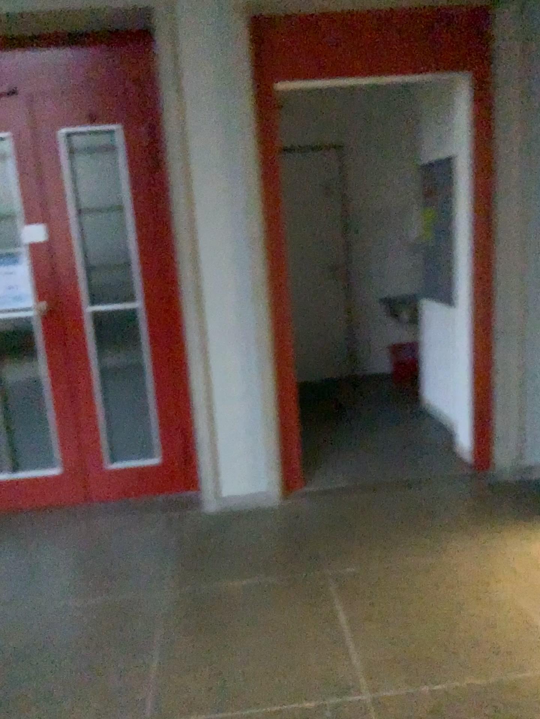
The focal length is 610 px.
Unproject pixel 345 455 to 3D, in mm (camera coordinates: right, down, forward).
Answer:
(478, 642, 3764)

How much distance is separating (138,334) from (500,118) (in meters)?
2.11

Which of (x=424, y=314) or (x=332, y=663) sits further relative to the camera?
(x=424, y=314)

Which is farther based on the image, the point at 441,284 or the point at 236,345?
the point at 441,284

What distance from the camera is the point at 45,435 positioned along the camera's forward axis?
3268 mm

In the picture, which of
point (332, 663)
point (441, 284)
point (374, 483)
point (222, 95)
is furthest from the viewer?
point (441, 284)

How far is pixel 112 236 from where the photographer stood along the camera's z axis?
10.2 ft

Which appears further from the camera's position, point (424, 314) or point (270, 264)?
point (424, 314)

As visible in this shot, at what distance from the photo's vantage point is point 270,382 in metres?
3.05

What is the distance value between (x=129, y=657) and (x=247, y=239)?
1.85m

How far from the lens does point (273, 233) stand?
300 centimetres

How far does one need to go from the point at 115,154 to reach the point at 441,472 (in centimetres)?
242

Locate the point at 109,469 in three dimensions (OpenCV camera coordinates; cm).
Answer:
(-87, 64, 333)

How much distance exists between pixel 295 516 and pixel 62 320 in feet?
5.11

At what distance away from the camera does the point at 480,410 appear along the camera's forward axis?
330cm

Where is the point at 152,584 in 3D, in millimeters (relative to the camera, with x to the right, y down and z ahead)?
(-485, 967, 2521)

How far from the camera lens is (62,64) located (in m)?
2.90

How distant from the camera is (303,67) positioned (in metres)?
2.85

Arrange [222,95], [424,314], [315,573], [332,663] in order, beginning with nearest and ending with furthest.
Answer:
[332,663], [315,573], [222,95], [424,314]

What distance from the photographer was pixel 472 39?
114 inches

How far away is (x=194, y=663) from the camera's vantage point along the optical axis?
2051 millimetres

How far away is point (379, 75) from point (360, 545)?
85.9 inches

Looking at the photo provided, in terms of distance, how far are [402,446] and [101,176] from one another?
236cm
